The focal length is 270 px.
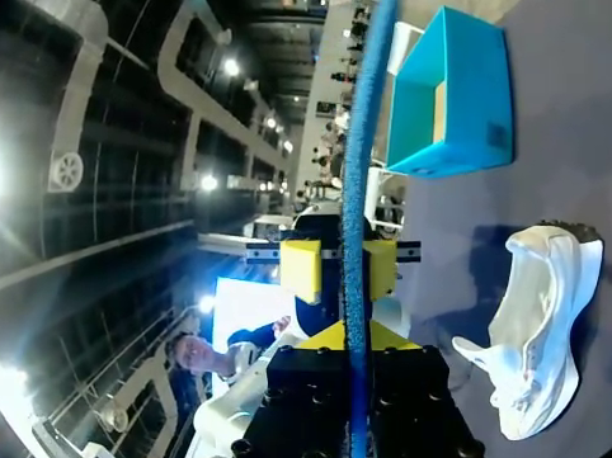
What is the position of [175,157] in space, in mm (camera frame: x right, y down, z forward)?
(-3168, -1624, 5697)

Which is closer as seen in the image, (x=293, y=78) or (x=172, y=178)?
(x=172, y=178)

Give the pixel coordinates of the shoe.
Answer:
(538, 331)

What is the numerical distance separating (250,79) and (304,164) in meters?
3.173

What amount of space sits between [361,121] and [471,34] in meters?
0.483

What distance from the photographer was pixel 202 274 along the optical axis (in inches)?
281.22

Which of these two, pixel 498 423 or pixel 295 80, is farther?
pixel 295 80

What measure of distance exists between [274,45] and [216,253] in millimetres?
6124

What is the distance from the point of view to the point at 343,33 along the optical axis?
5610 mm

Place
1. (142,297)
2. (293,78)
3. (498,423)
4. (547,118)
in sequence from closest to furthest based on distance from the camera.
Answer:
1. (547,118)
2. (498,423)
3. (142,297)
4. (293,78)

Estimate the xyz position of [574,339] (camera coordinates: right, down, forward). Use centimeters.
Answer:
(30.9, 14.1, 17.5)

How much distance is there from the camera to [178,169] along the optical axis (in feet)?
19.260

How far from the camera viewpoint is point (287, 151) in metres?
7.380

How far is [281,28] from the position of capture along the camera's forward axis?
19.447 ft

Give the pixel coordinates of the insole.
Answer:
(354, 165)

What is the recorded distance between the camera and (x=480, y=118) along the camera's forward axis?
333mm

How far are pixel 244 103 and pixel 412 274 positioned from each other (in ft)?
25.278

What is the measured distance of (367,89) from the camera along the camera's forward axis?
0.228 feet

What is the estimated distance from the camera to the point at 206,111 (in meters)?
6.136
